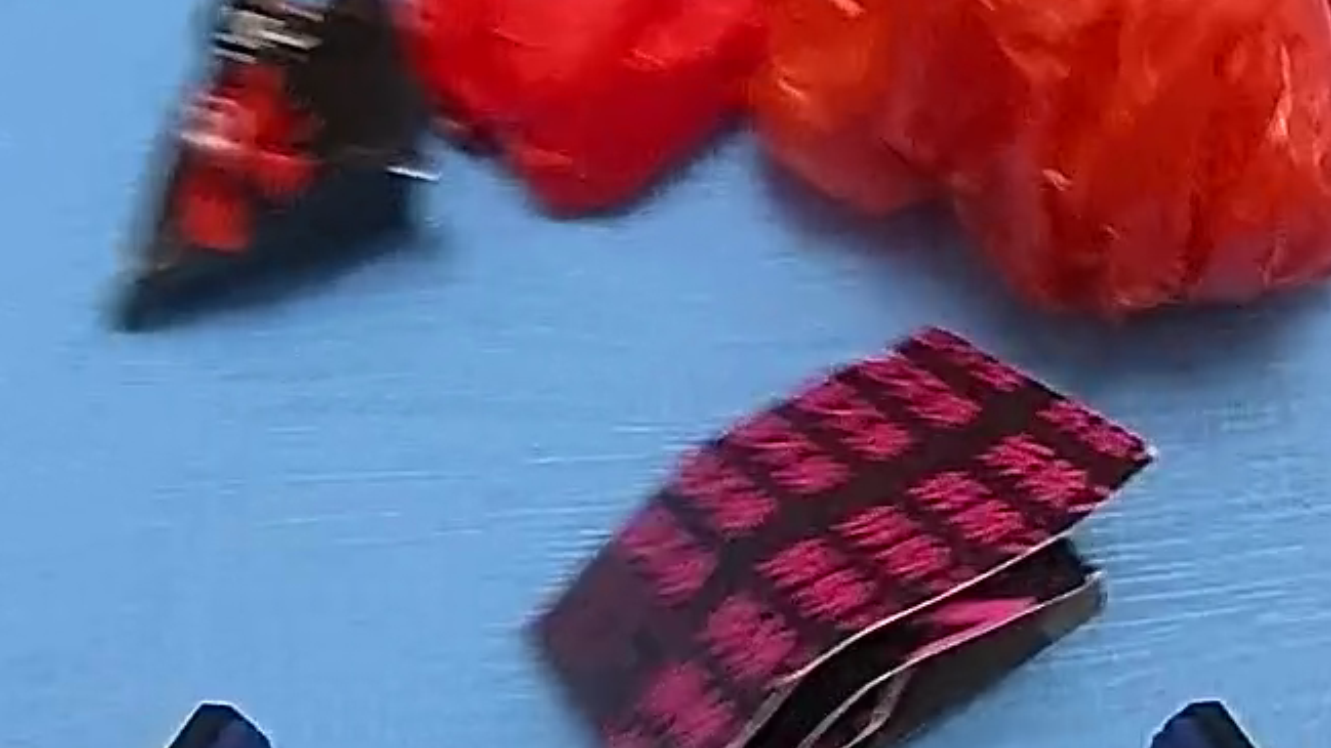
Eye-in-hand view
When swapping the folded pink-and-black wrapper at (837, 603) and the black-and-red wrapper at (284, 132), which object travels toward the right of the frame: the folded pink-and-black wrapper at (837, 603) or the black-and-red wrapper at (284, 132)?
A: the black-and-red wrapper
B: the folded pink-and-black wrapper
A
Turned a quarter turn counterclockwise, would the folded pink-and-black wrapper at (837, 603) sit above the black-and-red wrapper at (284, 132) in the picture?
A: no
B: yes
B
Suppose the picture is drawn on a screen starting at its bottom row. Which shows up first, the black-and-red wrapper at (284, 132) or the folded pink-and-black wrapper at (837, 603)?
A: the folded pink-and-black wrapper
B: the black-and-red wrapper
A
